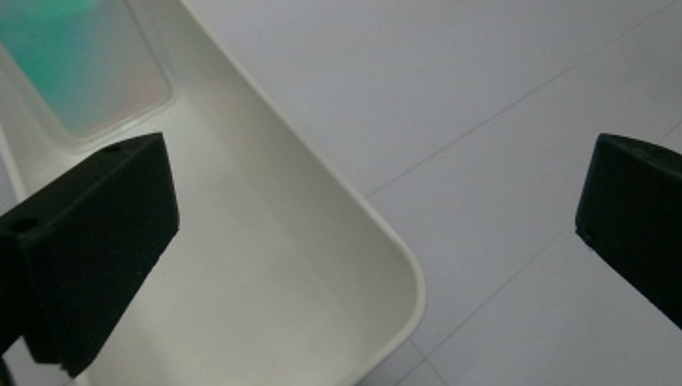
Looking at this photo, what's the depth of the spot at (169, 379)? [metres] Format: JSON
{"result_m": 0.193}
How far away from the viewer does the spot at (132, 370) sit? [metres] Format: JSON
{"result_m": 0.195}
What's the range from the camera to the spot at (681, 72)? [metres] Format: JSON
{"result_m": 0.356}
